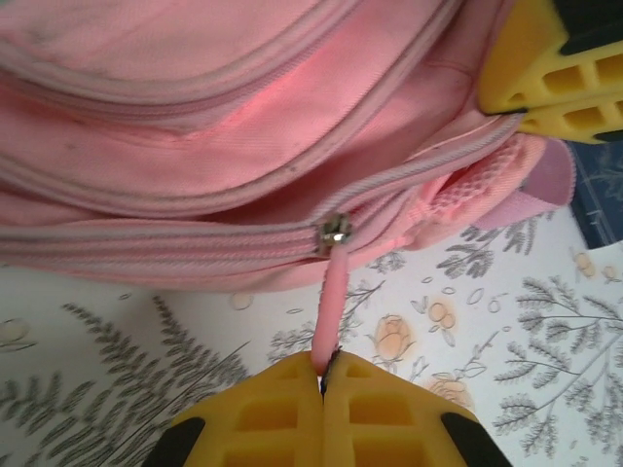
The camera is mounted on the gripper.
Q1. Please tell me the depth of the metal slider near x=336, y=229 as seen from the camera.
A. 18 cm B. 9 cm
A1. B. 9 cm

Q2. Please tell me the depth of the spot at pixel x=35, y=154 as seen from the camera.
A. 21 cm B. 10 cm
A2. B. 10 cm

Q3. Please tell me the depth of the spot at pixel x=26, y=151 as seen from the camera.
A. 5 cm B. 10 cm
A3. B. 10 cm

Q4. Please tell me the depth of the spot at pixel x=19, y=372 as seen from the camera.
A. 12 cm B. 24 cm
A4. A. 12 cm

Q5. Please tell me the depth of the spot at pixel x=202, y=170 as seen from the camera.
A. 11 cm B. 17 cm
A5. A. 11 cm

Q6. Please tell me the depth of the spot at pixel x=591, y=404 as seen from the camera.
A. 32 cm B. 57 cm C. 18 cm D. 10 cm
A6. C. 18 cm

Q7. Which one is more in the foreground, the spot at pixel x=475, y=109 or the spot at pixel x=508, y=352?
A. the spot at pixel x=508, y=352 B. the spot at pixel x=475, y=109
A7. B. the spot at pixel x=475, y=109

